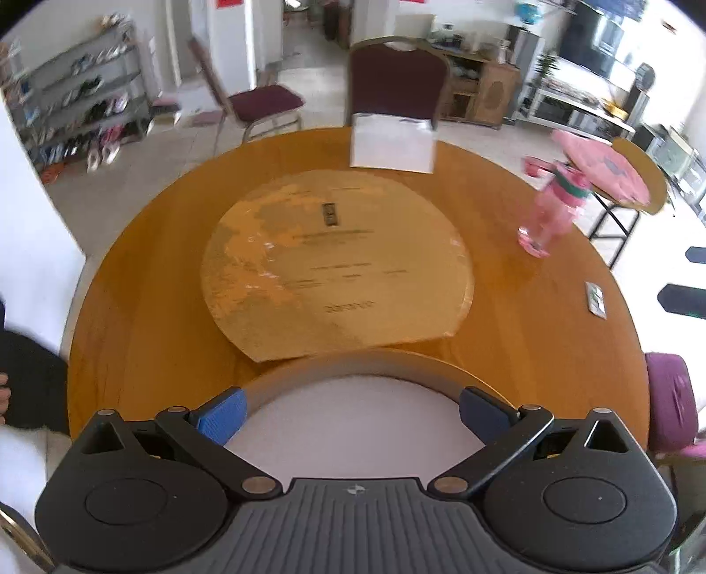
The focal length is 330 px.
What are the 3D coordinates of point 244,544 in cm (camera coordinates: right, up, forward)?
(-1.9, -3.9, 4.1)

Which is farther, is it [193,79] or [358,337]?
[193,79]

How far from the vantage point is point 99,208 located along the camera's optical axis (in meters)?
1.548

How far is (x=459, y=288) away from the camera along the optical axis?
412 millimetres

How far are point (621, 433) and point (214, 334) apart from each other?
1.354 ft

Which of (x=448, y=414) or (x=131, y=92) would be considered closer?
(x=448, y=414)

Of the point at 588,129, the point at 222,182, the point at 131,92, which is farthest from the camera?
the point at 588,129

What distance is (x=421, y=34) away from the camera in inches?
74.66

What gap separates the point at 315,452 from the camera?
0.309 m

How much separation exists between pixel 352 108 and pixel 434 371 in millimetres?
1129

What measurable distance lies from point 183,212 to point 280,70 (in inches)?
131.19

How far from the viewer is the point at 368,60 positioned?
936 millimetres

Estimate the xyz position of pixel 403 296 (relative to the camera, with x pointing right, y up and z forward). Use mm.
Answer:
(55, 14, 397)

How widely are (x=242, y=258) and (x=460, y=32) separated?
8.680 ft

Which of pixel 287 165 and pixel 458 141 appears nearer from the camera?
pixel 287 165

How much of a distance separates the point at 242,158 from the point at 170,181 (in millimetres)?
1507

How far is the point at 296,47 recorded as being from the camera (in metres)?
3.227

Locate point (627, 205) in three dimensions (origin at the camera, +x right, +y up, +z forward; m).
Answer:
(0.841, 0.318, 0.731)

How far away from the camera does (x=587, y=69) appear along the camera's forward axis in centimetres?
189.1

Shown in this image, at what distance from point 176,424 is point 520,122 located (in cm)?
337.6

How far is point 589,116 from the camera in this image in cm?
225.5

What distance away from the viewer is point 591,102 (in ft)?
7.153

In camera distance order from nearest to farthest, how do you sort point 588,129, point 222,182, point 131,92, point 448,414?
point 448,414, point 222,182, point 131,92, point 588,129
